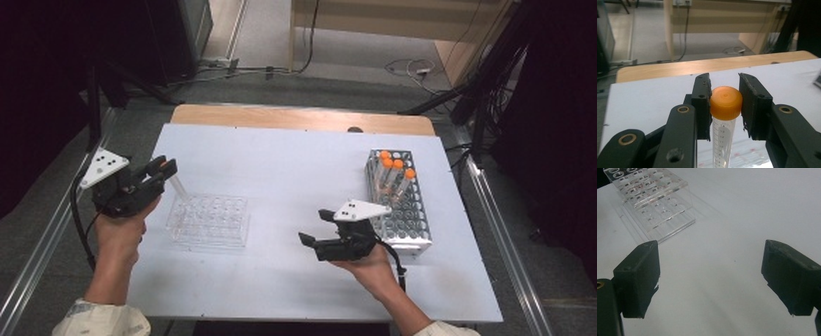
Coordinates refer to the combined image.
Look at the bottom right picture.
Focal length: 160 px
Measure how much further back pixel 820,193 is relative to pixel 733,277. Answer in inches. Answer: roughly 3.2 inches
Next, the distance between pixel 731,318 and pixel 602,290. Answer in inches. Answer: roughly 5.5 inches
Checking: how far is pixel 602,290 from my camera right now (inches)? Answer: roughly 2.4 inches
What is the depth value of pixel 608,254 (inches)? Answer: roughly 9.5 inches
